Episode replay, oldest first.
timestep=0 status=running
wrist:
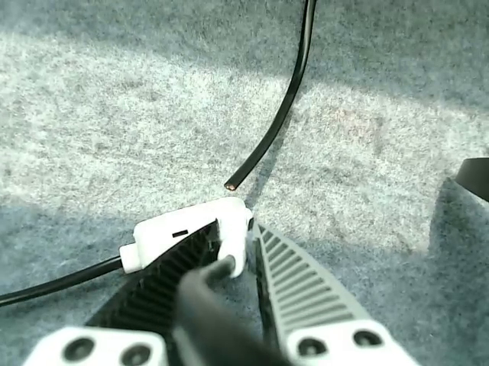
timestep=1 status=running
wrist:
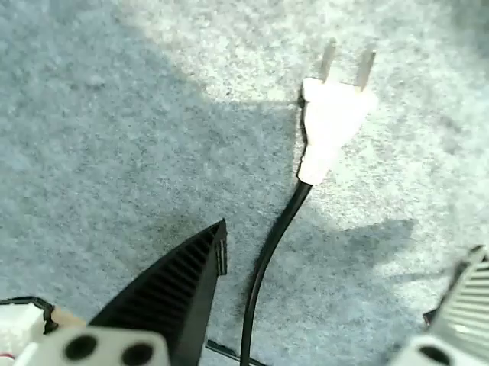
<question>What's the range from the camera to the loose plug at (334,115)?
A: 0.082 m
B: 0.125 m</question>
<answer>B</answer>
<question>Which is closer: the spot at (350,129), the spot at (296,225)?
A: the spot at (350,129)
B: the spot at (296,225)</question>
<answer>A</answer>
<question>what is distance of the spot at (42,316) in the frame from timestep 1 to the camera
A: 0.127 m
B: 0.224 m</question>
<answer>B</answer>
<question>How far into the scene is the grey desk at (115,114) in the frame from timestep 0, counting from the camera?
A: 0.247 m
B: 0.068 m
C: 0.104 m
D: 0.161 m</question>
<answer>D</answer>
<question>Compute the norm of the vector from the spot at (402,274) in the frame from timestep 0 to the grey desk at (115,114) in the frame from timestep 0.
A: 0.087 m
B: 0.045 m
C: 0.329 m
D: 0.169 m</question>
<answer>D</answer>
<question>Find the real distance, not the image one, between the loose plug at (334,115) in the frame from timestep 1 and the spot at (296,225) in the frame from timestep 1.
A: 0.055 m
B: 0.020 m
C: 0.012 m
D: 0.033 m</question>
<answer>A</answer>
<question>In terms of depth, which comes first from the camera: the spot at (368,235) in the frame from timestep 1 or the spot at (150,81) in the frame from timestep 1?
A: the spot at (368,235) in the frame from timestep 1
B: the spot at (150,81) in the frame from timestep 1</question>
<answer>B</answer>
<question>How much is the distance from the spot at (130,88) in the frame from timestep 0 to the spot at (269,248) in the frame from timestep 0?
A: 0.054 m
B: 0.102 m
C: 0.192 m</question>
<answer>B</answer>
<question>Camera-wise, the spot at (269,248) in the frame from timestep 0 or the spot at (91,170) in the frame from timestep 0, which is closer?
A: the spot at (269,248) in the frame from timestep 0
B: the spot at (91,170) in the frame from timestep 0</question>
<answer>A</answer>
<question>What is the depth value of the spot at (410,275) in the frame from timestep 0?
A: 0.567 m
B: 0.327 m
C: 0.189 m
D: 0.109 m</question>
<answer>C</answer>
